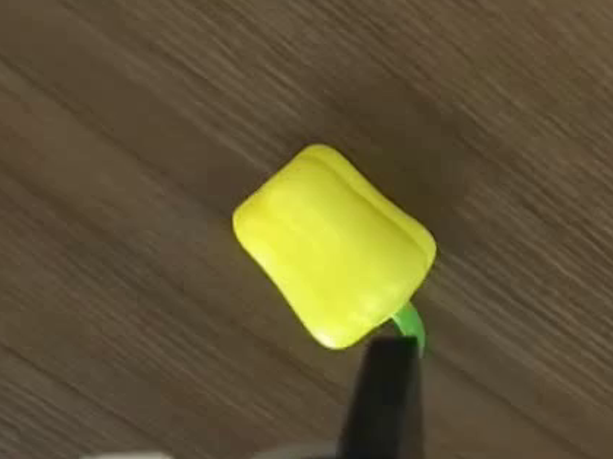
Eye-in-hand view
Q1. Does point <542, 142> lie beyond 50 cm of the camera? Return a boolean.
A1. False

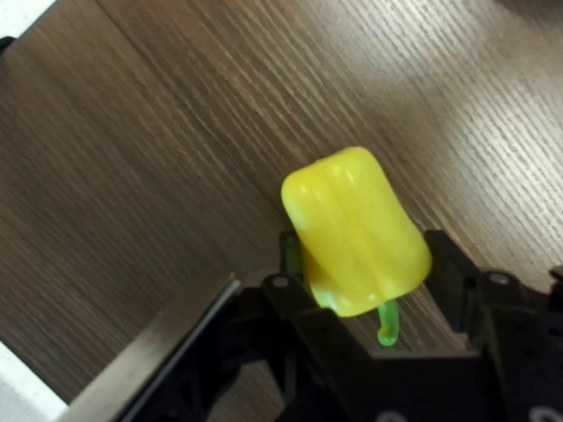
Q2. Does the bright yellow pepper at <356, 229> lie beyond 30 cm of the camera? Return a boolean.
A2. False

